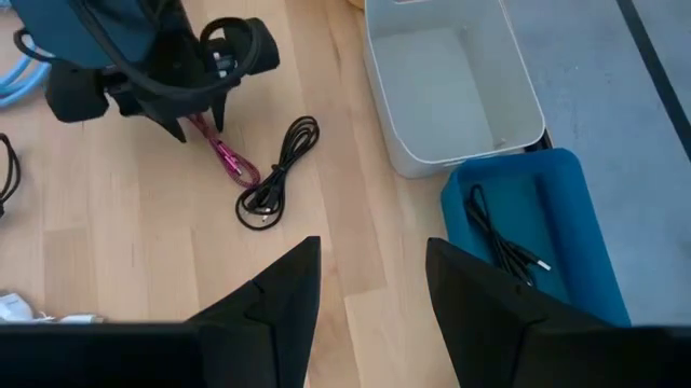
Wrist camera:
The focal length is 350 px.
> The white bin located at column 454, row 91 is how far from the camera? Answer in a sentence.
The distance between the lens and the white bin located at column 454, row 91 is 0.412 m.
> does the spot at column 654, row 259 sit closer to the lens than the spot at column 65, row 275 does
No.
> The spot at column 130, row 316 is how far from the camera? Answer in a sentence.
The camera's distance to the spot at column 130, row 316 comes out to 0.335 m.
